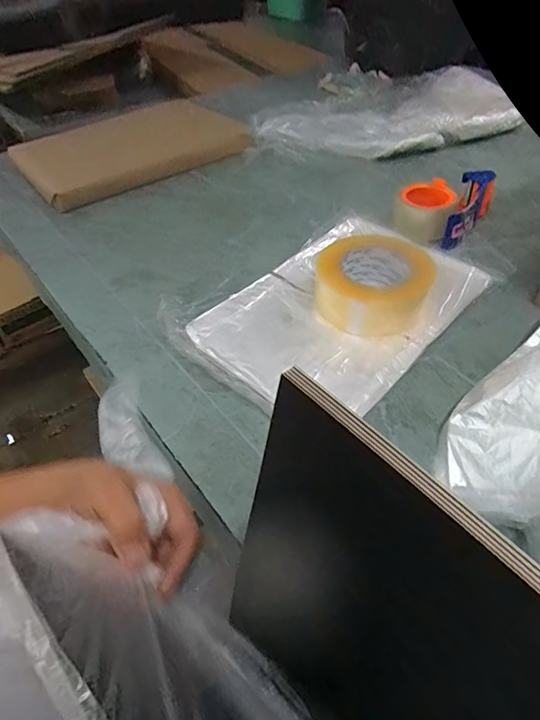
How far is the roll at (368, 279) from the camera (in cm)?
51.9
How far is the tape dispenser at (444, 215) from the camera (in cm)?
65.8
